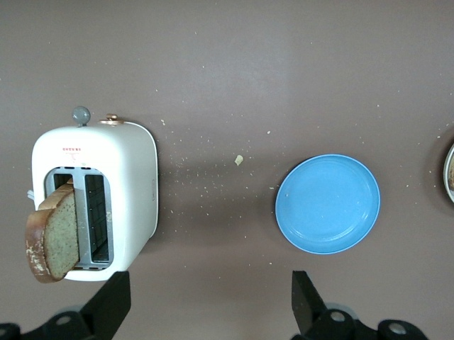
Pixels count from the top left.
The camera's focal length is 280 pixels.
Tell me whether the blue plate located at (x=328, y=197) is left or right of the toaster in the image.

right

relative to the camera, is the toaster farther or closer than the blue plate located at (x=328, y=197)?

closer

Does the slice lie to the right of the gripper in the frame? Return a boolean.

false

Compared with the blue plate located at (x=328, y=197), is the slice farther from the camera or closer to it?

closer

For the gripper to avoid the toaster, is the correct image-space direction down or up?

down

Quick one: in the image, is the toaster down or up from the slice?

up

